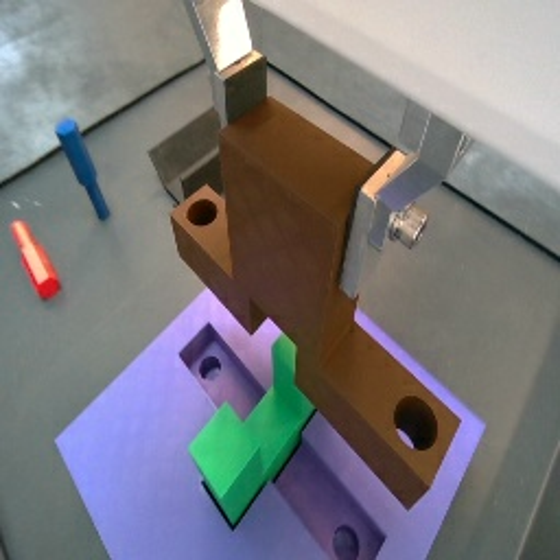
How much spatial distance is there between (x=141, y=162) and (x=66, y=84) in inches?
6.02

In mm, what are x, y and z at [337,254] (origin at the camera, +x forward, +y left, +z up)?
(127, -24, 8)

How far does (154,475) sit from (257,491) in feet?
0.242

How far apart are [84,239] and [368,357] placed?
1.264 feet

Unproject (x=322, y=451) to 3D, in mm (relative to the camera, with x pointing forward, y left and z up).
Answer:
(248, -36, -92)

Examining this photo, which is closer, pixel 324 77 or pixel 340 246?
pixel 340 246

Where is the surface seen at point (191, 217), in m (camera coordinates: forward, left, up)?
(0.235, 0.056, 0.033)

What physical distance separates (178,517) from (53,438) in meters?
0.161

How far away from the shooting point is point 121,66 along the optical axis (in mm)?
546

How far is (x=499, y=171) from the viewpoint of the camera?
1.350ft

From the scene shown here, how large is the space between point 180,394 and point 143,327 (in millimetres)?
118

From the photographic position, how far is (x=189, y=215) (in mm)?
233

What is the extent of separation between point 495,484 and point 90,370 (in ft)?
1.241

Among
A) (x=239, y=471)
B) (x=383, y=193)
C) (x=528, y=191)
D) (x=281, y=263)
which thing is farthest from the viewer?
(x=528, y=191)

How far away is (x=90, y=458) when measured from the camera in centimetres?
24.9

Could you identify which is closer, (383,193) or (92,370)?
(383,193)

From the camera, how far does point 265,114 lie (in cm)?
15.0

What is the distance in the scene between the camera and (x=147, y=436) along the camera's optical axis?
25.6 cm

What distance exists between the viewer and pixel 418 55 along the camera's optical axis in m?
0.063

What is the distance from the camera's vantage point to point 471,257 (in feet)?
1.295

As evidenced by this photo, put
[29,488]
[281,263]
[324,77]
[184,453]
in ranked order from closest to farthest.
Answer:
[281,263] < [184,453] < [29,488] < [324,77]

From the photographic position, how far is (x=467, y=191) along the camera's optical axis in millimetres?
432

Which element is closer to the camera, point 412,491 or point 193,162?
point 412,491
